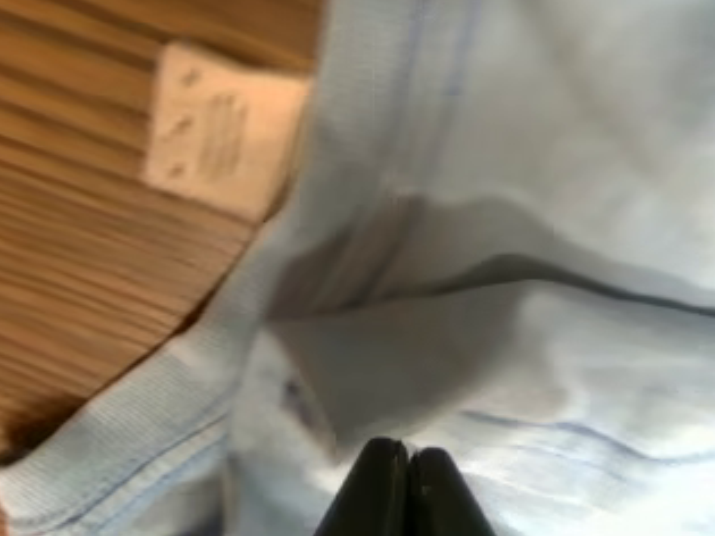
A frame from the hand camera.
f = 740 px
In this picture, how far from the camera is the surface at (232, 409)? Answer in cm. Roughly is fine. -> 16 cm
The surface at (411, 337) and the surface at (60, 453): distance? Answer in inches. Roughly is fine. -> 3 in
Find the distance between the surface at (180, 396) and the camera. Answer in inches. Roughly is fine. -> 6 in
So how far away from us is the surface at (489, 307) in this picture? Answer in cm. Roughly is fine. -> 13 cm
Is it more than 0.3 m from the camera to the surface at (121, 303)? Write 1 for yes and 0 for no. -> 0
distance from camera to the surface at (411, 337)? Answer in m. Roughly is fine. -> 0.14 m
